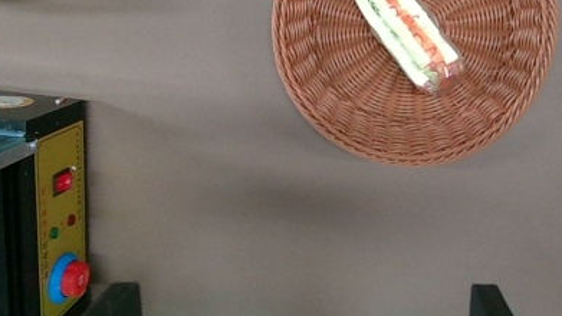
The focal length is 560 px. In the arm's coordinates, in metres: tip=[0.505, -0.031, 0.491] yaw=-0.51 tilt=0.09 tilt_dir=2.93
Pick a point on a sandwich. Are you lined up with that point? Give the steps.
Sandwich: pixel (407, 28)
Going straight down, the gripper lands at: (373, 79)
Gap right in the picture ≈ 0.036 m
Gap up in the picture ≈ 0.060 m
Picture right, in the arm's axes = (cos(yaw), sin(yaw)) = (cos(-0.51), sin(-0.51)) = (0.873, -0.488)
Picture up, in the arm's axes = (-sin(yaw), cos(yaw)) = (0.488, 0.873)
Move = gap right × picture right + gap up × picture up = 0.036 × (0.873, -0.488) + 0.060 × (0.488, 0.873) = (0.061, 0.035) m
Target = tip + move = (0.505, -0.031) + (0.061, 0.035) = (0.566, 0.004) m
Distance to move = √(0.061² + 0.035²) = 0.070 m
Lined up (within 0.02 m)? 0.070 ≥ 0.02, so no
